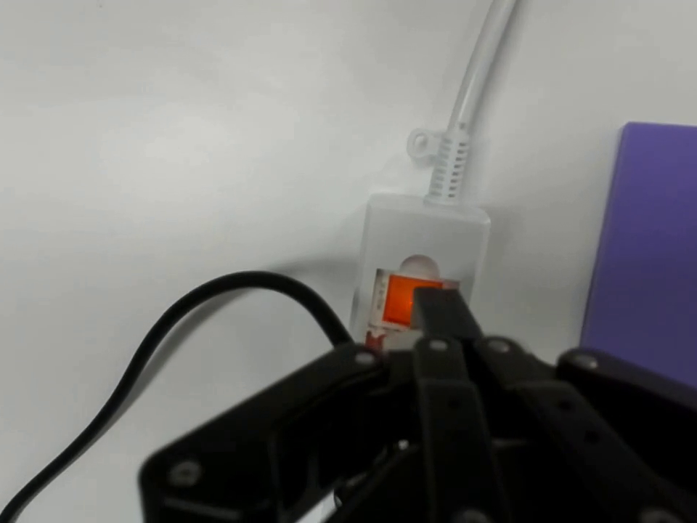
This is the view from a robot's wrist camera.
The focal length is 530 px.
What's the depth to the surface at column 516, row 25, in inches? Around 8.8 in.
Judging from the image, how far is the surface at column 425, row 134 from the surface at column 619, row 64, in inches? Around 3.4 in.
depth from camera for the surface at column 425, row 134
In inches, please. Around 8.6 in.
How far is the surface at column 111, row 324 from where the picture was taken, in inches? Around 10.6 in.
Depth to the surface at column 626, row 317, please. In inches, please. Around 9.6 in.
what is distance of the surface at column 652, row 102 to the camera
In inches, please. Around 8.8 in.
